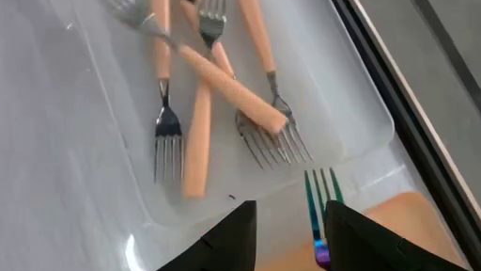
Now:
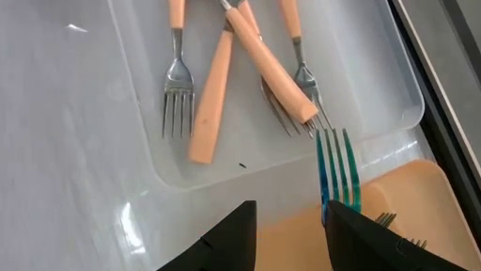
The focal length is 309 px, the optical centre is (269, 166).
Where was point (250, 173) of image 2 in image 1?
hidden
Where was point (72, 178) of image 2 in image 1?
[76, 225]
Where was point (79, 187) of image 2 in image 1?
[82, 233]
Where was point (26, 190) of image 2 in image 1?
[32, 239]
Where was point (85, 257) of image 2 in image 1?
out of view
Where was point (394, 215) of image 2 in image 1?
hidden
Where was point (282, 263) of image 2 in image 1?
out of view
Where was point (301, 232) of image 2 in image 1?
[298, 266]
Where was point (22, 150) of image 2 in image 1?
[27, 200]
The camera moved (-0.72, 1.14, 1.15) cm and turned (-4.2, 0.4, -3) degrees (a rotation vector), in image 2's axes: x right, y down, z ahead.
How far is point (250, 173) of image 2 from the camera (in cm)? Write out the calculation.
Match in image 1: hidden, so can't triangulate
Depth ~ 25.2 cm
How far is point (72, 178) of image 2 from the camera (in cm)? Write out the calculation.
Match in image 1: (76, 225)
Lens distortion: small
Corrected for the turn = (76, 225) rotated by (4.2, -0.4, 3) degrees = (73, 192)
Disparity in y = 192 - 178 = 14 px
Pixels from centre = 192 - 166 = 26 px
Depth = (focal length * move down - pixels from centre * move ahead) / disparity = (309 * 1.14 - 26 * 1.15) / 14 = (352.26 - 29.9) / 14 = 322.36 / 14 = 23.0 cm
